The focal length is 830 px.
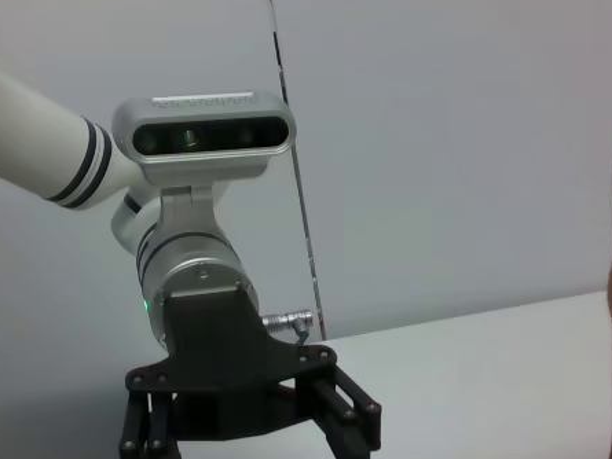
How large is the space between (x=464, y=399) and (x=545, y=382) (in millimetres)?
71

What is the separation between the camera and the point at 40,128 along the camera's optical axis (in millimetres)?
517

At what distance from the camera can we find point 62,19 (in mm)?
798

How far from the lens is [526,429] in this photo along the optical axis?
64.2cm

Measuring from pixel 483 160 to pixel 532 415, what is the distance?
0.981 ft

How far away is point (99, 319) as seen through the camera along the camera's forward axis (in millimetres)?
853

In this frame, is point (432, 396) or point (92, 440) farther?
point (92, 440)

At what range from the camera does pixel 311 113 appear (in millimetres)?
841

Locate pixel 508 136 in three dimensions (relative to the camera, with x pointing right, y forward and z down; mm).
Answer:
(205, 865, -94)

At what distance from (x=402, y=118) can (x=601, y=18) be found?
0.705 ft

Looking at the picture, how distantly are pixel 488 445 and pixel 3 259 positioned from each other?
504 mm

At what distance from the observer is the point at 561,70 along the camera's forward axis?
33.66 inches

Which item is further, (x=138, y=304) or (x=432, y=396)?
(x=138, y=304)

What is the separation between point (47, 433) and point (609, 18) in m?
0.714

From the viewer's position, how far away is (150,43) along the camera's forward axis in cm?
81.0

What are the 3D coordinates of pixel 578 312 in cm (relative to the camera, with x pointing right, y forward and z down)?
(27.6, 86.5, 8.5)

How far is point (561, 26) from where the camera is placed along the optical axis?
84.5 centimetres

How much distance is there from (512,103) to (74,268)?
0.473 metres

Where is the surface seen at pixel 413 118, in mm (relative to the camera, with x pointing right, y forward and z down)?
(108, 852, -112)

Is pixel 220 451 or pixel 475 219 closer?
pixel 220 451

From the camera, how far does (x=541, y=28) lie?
33.21 inches
